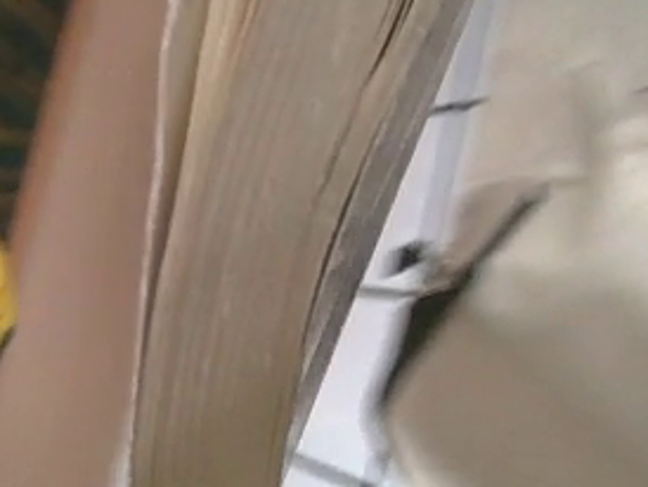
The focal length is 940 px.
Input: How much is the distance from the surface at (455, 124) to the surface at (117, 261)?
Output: The distance of the surface at (455, 124) from the surface at (117, 261) is about 15.1 in.
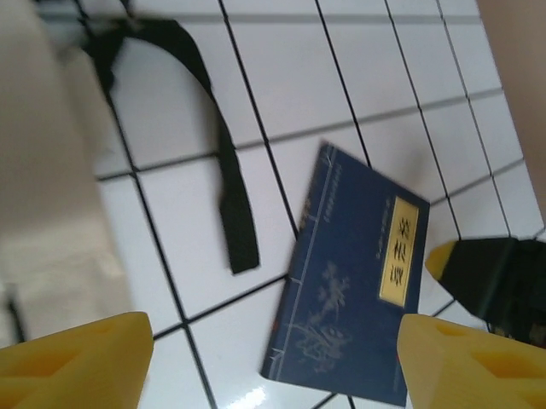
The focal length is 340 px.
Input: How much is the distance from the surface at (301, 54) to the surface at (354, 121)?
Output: The distance of the surface at (301, 54) from the surface at (354, 121) is about 3.0 in.
